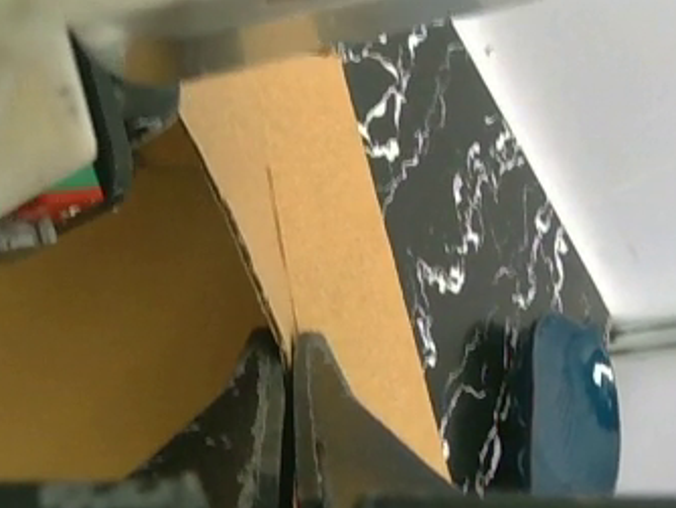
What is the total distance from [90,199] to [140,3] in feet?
0.131

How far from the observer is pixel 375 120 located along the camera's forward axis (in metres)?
0.532

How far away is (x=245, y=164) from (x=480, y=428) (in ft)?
1.515

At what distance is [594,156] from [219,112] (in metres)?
0.670

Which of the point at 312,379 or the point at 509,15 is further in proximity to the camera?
the point at 509,15

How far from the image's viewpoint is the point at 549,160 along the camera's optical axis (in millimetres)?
756

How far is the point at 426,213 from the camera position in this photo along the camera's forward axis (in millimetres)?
560

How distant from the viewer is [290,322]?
133mm

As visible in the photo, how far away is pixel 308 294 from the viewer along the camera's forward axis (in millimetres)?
140

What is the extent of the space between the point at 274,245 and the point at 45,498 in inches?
4.05

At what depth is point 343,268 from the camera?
0.150 metres

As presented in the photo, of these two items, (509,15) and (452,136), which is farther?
(509,15)

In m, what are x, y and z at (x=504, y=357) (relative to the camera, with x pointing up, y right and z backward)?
(-0.079, 0.127, -0.614)

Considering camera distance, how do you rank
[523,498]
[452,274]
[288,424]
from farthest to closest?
[452,274], [288,424], [523,498]

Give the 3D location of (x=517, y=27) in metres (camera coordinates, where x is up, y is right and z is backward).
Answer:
(0.194, 0.152, -0.683)

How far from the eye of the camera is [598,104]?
2.325ft

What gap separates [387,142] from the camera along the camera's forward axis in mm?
539

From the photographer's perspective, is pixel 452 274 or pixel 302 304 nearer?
pixel 302 304

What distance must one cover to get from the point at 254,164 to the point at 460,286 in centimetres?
45.6

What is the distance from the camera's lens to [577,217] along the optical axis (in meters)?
0.788

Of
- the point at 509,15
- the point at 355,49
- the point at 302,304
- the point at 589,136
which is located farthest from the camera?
the point at 589,136

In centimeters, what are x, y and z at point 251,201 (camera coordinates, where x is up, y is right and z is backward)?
(0.9, -1.5, -13.4)

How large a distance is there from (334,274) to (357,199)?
2.0cm
